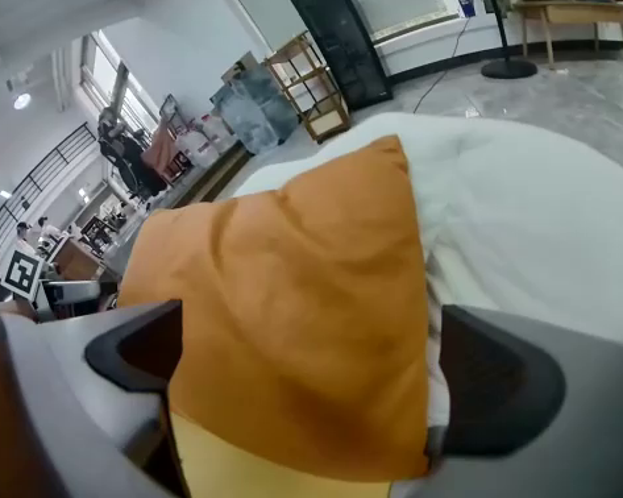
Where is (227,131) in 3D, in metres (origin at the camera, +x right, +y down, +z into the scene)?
(-1.174, -1.602, 2.292)

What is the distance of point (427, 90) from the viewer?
105.3cm

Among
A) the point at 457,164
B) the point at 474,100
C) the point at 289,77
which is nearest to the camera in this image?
the point at 457,164

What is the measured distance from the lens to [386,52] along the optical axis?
116.2 cm

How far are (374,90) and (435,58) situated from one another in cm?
70.7

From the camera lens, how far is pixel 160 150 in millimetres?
2068

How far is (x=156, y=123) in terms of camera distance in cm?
323.4

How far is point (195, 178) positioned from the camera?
6.677ft

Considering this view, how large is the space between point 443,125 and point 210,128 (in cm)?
280.6

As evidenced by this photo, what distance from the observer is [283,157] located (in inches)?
60.46

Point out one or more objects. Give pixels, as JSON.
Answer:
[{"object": "pillow", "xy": [297, 312]}]

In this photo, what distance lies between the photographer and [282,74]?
1.726 m

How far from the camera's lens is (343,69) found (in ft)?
3.719

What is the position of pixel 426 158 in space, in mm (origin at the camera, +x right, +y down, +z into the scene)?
(132, -98, 193)

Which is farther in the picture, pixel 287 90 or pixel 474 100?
pixel 287 90

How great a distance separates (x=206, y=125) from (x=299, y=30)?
1.624 m

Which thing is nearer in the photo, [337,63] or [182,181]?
[337,63]

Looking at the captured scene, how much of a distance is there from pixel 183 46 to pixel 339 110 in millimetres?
2494
